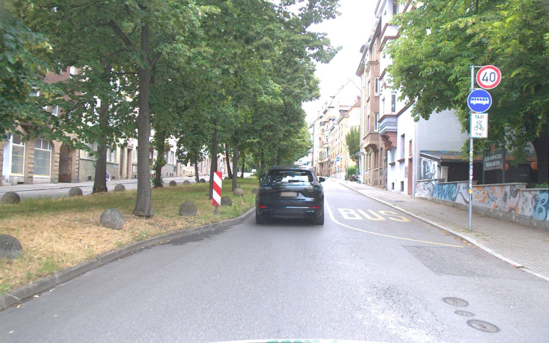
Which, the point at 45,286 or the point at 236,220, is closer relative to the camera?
the point at 45,286

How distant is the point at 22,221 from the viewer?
373 inches

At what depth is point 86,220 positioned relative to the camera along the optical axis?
32.7 ft

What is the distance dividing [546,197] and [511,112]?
2756 millimetres

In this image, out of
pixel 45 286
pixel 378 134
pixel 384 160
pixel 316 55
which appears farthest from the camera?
pixel 378 134

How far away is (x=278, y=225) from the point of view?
12.8m

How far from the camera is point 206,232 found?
1140 cm

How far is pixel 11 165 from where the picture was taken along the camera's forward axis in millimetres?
29333

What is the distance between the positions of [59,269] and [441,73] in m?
13.1

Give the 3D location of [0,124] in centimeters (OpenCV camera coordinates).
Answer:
(-390, -59, 645)

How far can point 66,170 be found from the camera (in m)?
37.2

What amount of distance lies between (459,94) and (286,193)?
6.99 metres

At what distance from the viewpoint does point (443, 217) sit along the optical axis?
1515cm

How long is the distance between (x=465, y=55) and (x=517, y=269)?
29.0ft

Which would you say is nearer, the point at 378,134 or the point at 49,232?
the point at 49,232

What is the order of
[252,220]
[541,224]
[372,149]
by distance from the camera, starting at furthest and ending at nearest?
[372,149] > [252,220] > [541,224]

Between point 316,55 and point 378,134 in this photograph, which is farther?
point 378,134

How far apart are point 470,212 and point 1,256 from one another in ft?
51.8

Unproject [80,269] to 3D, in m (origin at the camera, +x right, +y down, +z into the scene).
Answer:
(-2.84, 1.38, 6.62)

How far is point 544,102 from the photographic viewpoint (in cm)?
1203

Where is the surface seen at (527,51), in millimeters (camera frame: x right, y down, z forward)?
(6148, -2753, 11397)

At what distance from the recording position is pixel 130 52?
11.2m

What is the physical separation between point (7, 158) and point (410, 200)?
970 inches
